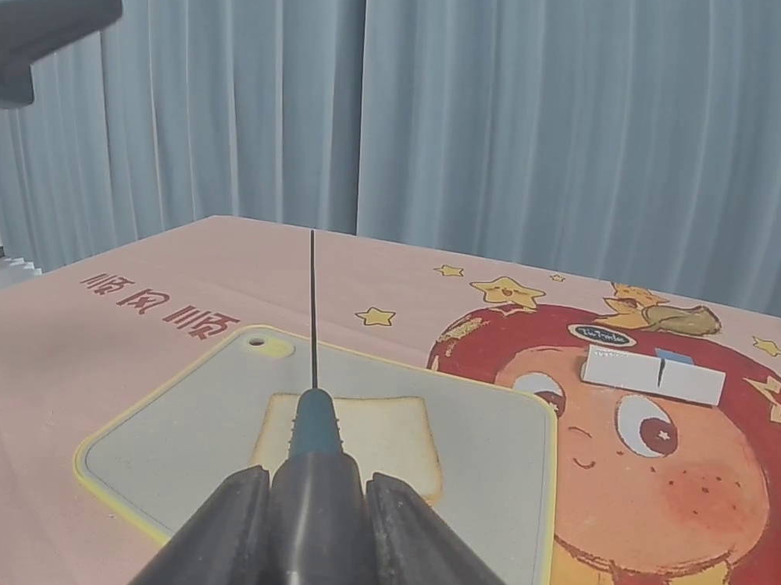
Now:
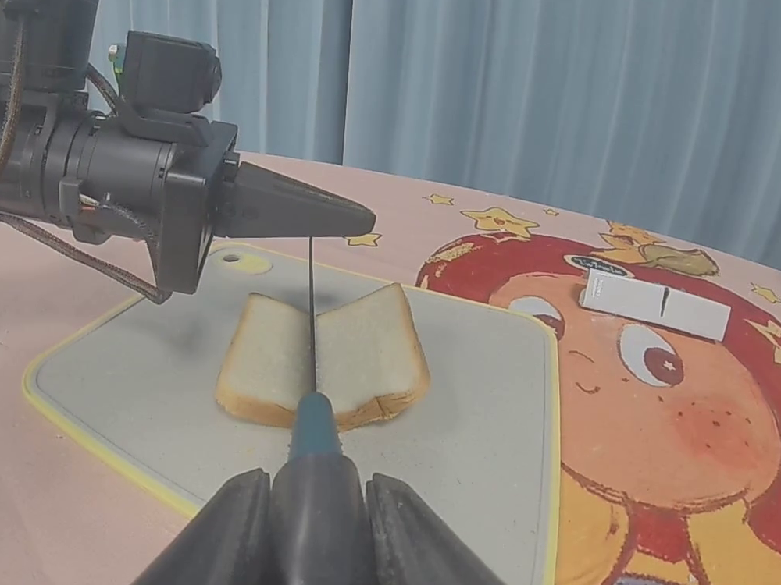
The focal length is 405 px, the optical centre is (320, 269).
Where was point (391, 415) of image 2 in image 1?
hidden
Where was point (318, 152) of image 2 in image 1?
[332, 219]
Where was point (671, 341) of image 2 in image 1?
[667, 409]
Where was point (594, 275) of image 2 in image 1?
[595, 348]
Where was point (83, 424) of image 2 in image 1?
[132, 506]
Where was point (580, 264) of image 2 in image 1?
[584, 335]
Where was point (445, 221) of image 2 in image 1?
[455, 295]
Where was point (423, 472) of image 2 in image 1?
hidden
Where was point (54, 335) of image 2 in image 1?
[97, 417]
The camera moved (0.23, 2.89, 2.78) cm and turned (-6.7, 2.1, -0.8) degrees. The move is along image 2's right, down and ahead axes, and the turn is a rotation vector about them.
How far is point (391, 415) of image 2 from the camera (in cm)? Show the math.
In image 1: hidden, so can't triangulate
Estimated depth ~ 17.1 cm
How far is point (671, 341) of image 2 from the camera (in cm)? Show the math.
In image 1: (667, 409)
Lens distortion: too large to triangulate
Estimated depth ~ 22.5 cm
